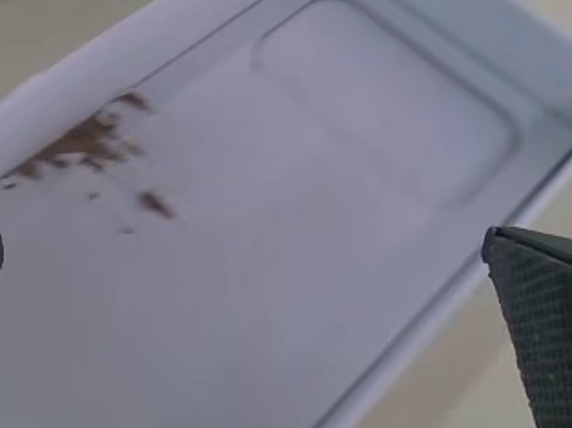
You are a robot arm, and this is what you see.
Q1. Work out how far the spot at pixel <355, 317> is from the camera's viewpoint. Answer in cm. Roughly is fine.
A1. about 17 centimetres

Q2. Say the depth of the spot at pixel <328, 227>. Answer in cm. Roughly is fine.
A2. about 19 centimetres

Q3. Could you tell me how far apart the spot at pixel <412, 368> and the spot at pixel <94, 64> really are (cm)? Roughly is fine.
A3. about 11 centimetres

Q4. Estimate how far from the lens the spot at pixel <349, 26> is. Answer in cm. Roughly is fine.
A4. about 23 centimetres

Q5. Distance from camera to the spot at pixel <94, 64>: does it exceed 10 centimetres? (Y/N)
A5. Y

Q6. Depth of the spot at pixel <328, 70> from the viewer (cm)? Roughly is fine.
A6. about 22 centimetres

